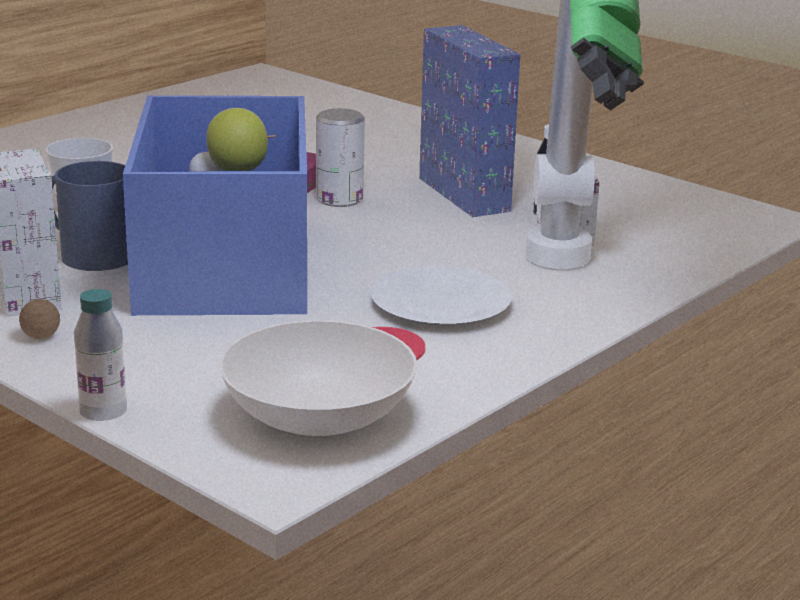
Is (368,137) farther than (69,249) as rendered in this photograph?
Yes

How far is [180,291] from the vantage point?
64.99 inches

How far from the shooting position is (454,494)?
3026mm

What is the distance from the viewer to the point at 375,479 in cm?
135.4

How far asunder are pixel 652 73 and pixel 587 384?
285.6 centimetres

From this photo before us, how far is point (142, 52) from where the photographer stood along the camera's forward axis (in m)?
2.438

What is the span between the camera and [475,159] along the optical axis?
6.341ft

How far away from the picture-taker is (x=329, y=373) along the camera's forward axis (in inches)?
59.56

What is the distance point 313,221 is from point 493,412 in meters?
0.554

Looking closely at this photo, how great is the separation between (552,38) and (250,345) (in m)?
5.256

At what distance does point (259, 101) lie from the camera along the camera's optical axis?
186.7 cm

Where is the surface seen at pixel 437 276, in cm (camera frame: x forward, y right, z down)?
(175.6, 4.5, -2.8)

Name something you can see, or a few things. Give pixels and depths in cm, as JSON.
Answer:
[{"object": "bowl", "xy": [318, 375], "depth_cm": 151.1}, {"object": "can", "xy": [340, 157], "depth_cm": 195.8}]

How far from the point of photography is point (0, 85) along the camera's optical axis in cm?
224.6

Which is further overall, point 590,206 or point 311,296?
point 590,206

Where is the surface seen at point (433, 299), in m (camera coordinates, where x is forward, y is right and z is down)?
(1.710, 0.039, -0.001)

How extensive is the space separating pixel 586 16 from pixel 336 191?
0.595 meters

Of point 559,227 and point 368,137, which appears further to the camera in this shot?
point 368,137
